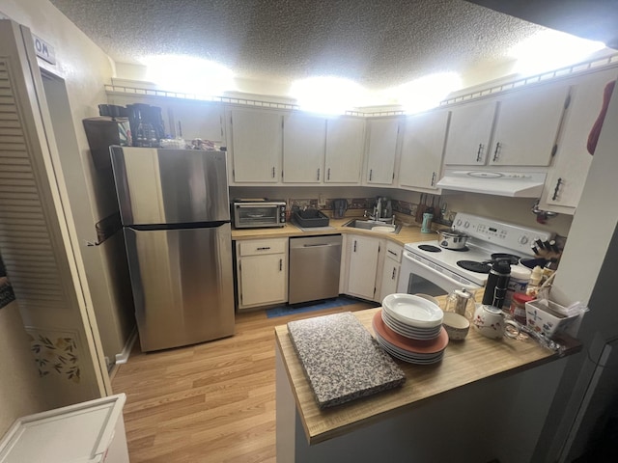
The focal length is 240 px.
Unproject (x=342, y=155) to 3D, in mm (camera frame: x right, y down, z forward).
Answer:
(371, -844, 2721)

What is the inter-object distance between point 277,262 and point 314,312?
26.8 inches

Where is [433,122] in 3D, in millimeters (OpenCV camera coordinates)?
(1125, -985, 2215)

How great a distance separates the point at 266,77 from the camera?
2395 millimetres

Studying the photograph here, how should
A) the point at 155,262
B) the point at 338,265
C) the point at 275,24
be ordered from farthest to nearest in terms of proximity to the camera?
the point at 338,265
the point at 155,262
the point at 275,24

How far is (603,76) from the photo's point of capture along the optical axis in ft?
4.09

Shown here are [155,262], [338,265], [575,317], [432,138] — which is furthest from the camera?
[338,265]

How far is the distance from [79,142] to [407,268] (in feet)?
8.27

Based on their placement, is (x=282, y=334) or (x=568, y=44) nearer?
(x=282, y=334)

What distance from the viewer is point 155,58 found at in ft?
6.57

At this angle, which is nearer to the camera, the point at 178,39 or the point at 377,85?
the point at 178,39

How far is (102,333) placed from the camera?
5.97 feet

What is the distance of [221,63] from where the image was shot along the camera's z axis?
204cm

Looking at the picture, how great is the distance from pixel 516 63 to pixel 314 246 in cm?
219

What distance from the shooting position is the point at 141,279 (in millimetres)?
1830

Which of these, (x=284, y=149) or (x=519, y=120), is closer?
(x=519, y=120)

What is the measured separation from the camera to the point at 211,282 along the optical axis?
2.02m

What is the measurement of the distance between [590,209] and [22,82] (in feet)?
6.58

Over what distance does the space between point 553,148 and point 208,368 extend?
2760 mm

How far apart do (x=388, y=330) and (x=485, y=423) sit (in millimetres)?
798

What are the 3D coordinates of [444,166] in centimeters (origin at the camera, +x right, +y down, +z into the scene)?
(120, -57, 215)

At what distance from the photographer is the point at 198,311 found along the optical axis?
2037 millimetres

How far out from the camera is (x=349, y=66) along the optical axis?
2041 millimetres
